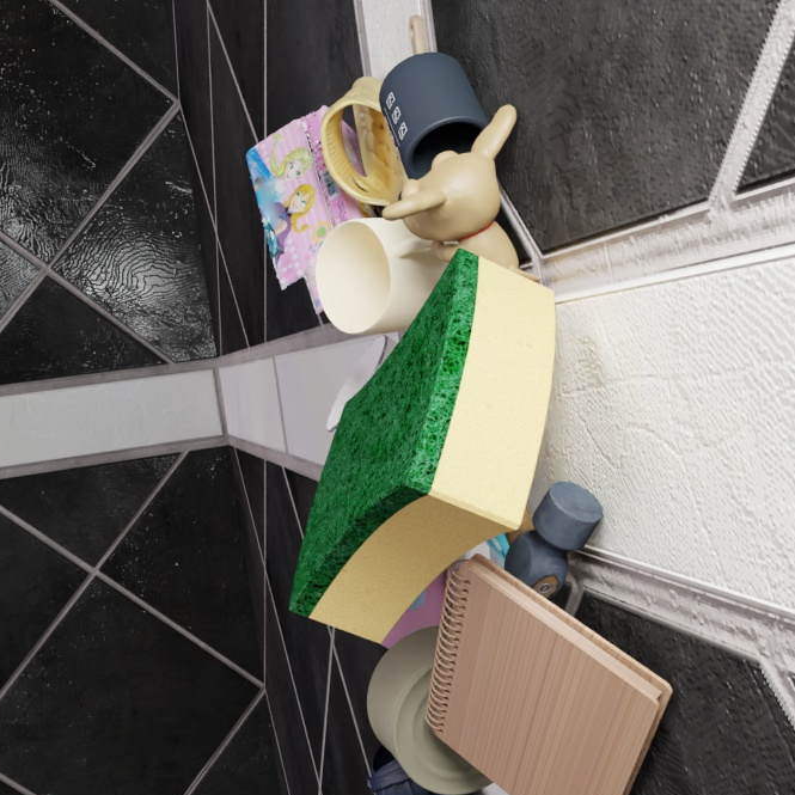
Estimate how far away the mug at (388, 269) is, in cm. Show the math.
Edges: (314, 267), (446, 267)
Physical span: about 11.3 cm
Apparent span = 446 - 314 = 132 px
Focal length: about 1100 px
Depth = focal length * physical span / apparent span = 1100 * 11.3 / 132 = 94.2 cm
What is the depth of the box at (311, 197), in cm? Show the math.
Edges: (277, 129), (322, 311)
Physical span: about 19.1 cm
Apparent span = sqrt((322 - 277)^2 + (311 - 129)^2) = 187 px
Depth = focal length * physical span / apparent span = 1100 * 19.1 / 187 = 112.4 cm
